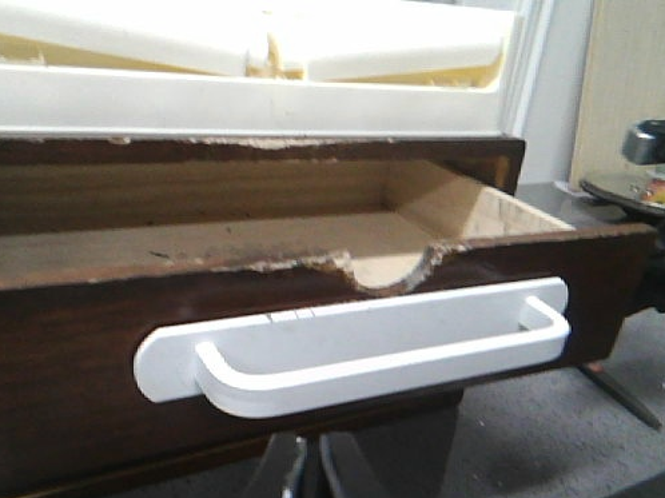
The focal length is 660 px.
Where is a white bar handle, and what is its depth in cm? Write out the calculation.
Location: (355, 350)
Edge pixels: (136, 383), (569, 325)
Span in pixels = sqrt((569 - 136)^2 + (383 - 325)^2) = 437 px
True span: about 18.1 cm
Depth = focal length * true span / span in pixels = 660 * 18.1 / 437 = 27.3 cm
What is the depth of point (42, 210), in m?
0.41
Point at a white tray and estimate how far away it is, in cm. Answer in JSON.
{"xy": [223, 68], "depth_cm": 32.4}
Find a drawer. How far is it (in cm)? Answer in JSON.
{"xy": [63, 387], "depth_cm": 22.6}
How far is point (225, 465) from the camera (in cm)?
43.0
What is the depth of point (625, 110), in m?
1.33
